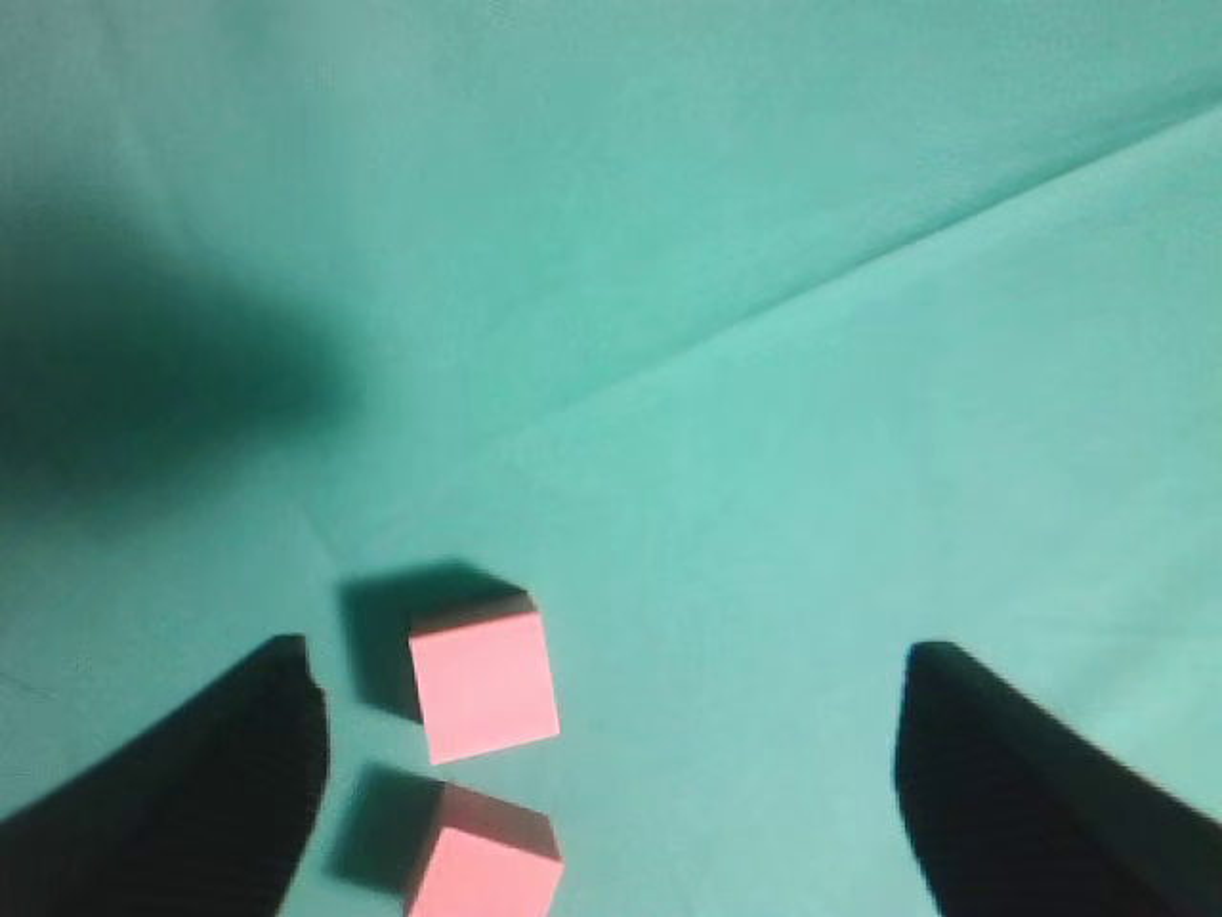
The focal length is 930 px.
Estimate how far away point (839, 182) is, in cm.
25.2
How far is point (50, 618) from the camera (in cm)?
22.3
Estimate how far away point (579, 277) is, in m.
0.240
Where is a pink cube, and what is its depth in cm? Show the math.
Position in the image: (482, 663)
Endpoints: (467, 609), (500, 748)
Span in the image = sqrt((500 - 467)**2 + (748 - 609)**2) = 143 px
True span ~ 3.3 cm
Distance = focal length * true span / span in the image = 930 * 3.3 / 143 = 21.5 cm
